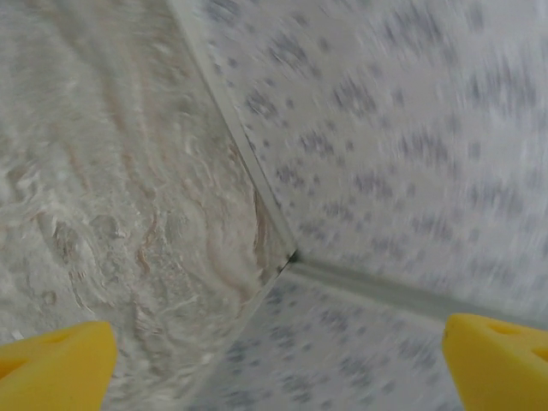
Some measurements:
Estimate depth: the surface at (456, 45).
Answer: 26.4cm
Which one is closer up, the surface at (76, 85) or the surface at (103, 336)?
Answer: The surface at (103, 336)
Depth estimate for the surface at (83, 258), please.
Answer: 31.8cm
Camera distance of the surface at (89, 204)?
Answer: 31.5cm
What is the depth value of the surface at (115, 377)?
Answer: 35.9cm
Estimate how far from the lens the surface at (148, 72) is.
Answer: 34.1cm
